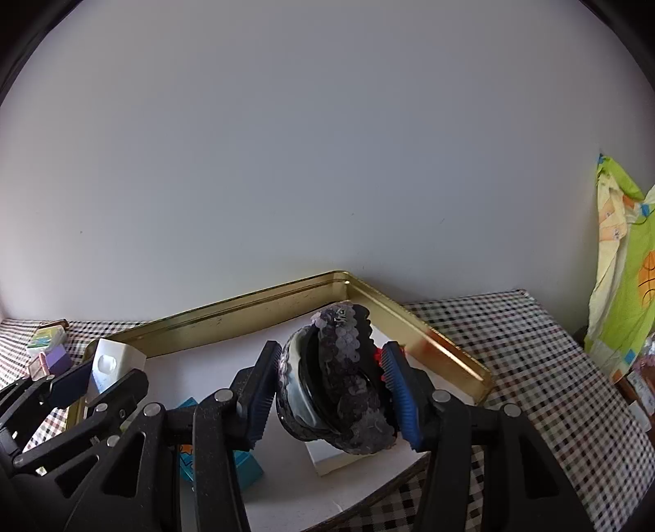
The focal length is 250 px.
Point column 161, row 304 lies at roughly 28 cm from the camera.
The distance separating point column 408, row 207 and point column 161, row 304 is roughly 33 cm.
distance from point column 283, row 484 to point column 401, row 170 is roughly 30 cm
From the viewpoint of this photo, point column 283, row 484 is 13 cm away.
